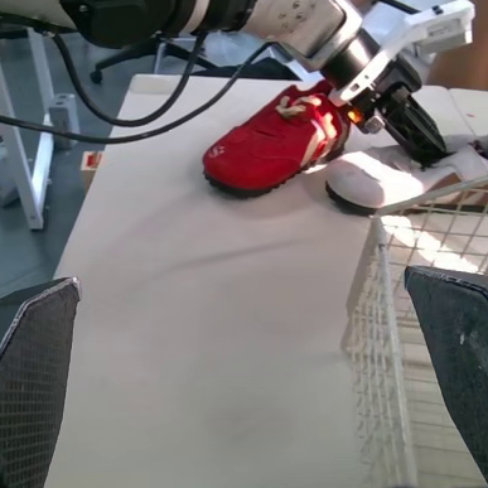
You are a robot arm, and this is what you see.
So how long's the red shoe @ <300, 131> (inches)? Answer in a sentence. Along its longest axis, the red shoe @ <300, 131> measures 5.2 in.
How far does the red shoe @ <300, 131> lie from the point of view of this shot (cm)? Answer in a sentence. Along the camera's viewing axis, the red shoe @ <300, 131> is 43.1 cm out.
